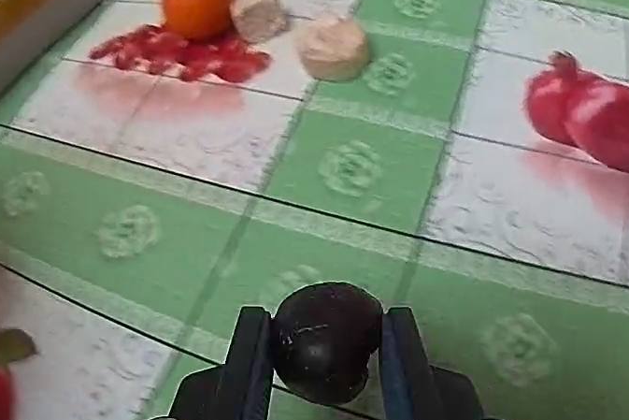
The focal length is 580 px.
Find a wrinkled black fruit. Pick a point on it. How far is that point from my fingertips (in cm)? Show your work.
Where the fingertips would meet: at (323, 334), depth: about 12.9 cm
Wrinkled black fruit: at (325, 329), depth: about 11.2 cm
Forward = object depth - fingertip depth = 11.2 - 12.9 = -1.7 cm
Right of the fingertips: about 0.0 cm
Down from the fingertips: about -0.6 cm
Total distance = sqrt(forward^2 + right^2 + down^2) = sqrt((-1.7)^2 + 0.0^2 + (-0.6)^2) = 1.8 cm
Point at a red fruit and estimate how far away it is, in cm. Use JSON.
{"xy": [616, 123], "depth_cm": 19.7}
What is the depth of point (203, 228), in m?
0.192
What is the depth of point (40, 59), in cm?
26.9
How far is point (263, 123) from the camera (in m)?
0.218
